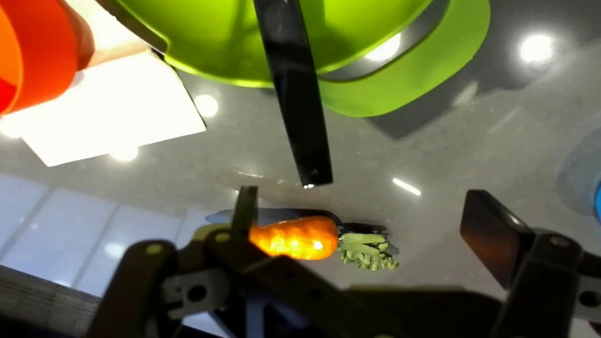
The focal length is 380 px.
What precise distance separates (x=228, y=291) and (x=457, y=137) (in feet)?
0.84

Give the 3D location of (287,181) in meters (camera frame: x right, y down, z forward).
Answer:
(-0.012, 0.011, 0.354)

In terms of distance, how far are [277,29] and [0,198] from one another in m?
0.38

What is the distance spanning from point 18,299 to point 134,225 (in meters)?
2.61

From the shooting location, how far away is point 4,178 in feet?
1.21

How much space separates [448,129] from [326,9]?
0.15 meters

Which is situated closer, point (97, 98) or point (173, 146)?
point (97, 98)

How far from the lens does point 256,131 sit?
0.32 metres

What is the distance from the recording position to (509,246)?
0.429ft

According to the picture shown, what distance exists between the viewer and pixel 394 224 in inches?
15.16

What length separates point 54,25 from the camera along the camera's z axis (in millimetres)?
232

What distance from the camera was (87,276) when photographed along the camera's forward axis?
1.528 feet

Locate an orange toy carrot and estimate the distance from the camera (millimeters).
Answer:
(294, 237), 346 millimeters

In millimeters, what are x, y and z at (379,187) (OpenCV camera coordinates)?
(72, 17, 354)

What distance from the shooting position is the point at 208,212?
0.39 metres

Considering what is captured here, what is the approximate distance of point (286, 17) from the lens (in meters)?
0.17

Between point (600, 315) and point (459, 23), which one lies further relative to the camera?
point (459, 23)

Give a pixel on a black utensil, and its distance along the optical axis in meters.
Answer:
(294, 89), 0.182 meters
